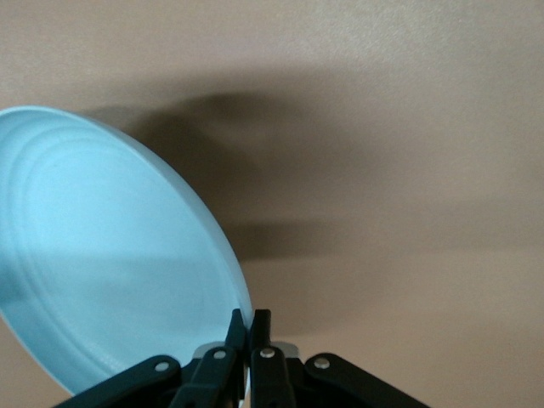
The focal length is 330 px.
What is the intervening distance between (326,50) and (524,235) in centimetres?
18.8

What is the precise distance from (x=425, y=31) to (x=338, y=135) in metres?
0.076

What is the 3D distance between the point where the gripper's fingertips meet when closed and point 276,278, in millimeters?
101

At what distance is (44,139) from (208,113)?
95mm

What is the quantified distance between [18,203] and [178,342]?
12.5cm

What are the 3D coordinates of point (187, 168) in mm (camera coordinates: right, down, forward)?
(-62, -26, 235)

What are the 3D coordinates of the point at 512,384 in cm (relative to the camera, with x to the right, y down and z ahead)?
(20.8, 15.7, 28.6)

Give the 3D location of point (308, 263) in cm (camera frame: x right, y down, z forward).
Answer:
(2.6, 4.6, 25.6)

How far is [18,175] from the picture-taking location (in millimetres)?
181

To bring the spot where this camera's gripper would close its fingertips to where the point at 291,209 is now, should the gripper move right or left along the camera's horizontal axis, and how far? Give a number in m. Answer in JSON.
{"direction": "right", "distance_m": 0.023}

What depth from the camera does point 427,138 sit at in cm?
21.2

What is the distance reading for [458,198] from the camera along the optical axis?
0.739 feet

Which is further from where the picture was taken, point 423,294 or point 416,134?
point 423,294

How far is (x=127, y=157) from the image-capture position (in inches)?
6.31

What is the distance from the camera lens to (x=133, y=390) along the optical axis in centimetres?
9.7

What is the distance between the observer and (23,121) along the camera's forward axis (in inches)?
6.28

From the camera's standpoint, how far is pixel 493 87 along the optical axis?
196 millimetres

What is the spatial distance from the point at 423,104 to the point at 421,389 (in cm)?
25.4

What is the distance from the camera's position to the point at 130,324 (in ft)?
0.679

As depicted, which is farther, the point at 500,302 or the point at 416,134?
the point at 500,302

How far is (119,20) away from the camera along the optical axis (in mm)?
201

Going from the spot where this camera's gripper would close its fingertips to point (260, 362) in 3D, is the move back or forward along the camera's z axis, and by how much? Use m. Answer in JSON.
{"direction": "back", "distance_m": 0.053}

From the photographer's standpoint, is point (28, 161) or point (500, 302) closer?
point (28, 161)

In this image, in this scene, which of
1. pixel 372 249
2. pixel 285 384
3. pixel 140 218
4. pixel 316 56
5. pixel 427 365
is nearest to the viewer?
pixel 285 384

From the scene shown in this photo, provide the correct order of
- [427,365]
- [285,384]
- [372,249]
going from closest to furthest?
[285,384]
[372,249]
[427,365]

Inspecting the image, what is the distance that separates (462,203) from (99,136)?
228 mm

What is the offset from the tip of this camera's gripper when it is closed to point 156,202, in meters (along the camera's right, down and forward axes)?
(-0.049, -0.061, 0.003)
